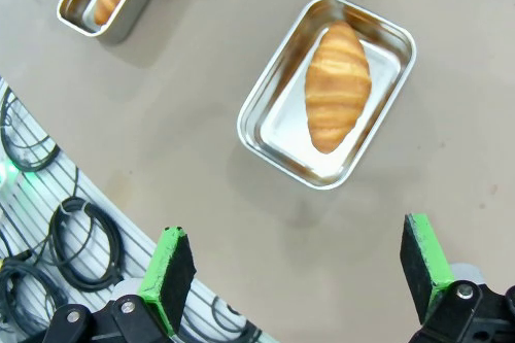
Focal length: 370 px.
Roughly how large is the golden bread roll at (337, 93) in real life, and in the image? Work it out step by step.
Physical size ≈ 13.7 cm
Endpoints: (337, 22), (337, 146)
Size in pixels = 146 − 22 = 124 px
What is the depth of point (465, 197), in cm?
38.2
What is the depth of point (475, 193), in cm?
38.1
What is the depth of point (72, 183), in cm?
64.4
